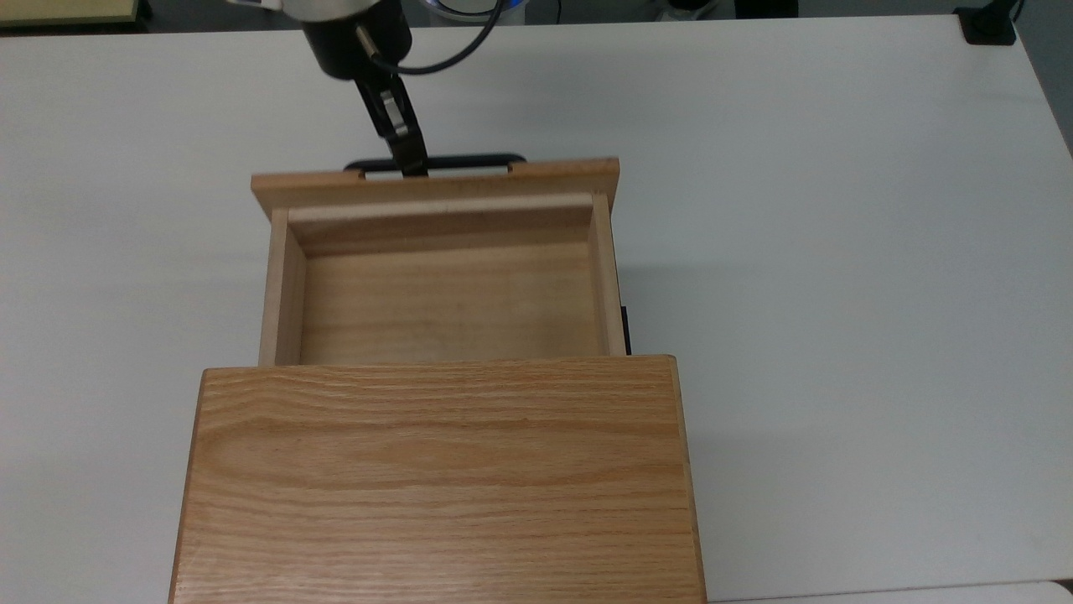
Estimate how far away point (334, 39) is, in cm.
52.9
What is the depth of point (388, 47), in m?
0.55
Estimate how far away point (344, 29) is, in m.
0.52
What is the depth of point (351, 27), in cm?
52.7
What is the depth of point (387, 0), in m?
0.54
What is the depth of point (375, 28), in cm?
53.1
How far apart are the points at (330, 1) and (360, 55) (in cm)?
4.9
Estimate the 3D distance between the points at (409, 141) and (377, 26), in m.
0.09
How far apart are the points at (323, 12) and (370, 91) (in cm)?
7.4
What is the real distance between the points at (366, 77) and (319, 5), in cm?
6.6
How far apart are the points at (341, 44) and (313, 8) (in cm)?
3.4
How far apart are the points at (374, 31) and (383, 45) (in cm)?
1.3
